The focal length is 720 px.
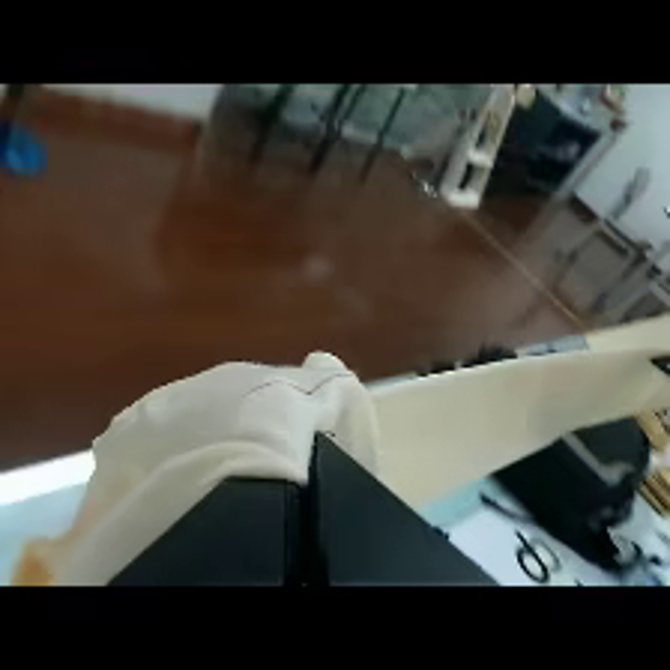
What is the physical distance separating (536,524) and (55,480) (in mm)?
760

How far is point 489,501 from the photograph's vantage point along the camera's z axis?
1.115 metres

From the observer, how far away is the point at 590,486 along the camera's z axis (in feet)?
3.700

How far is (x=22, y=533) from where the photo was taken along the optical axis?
67.3cm

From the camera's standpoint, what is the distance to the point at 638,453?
4.237ft

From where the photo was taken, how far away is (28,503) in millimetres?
699

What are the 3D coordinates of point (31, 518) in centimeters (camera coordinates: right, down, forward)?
(-27.0, 16.7, 69.2)

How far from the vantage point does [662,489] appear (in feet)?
4.831

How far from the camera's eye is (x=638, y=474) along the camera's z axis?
1253 millimetres

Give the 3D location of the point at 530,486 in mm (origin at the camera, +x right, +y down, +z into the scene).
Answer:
(356, 227, 1168)

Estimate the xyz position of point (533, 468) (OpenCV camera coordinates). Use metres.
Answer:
(0.359, 0.197, 1.163)

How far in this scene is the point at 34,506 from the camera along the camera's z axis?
70.0 cm

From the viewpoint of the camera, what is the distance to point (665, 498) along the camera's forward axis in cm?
145.1
